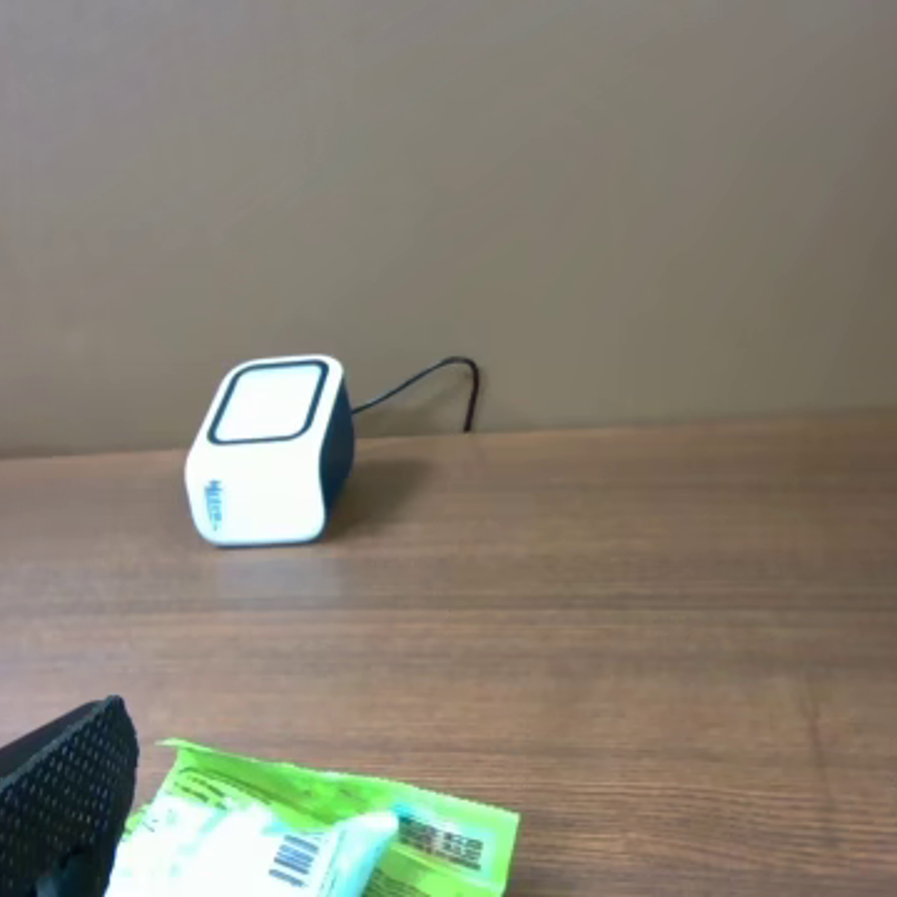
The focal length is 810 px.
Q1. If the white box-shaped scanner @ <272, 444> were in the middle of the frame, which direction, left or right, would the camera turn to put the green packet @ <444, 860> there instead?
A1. Right.

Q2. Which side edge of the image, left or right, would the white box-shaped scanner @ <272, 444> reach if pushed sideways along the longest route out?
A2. Right.

